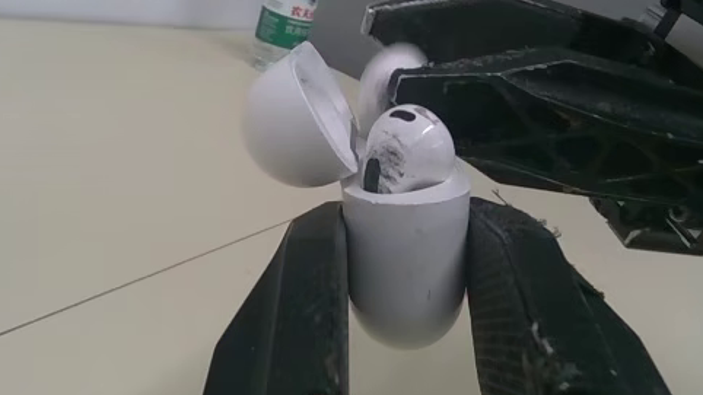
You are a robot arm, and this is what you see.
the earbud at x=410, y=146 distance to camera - 8.4 cm
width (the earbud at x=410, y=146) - 1.3 cm
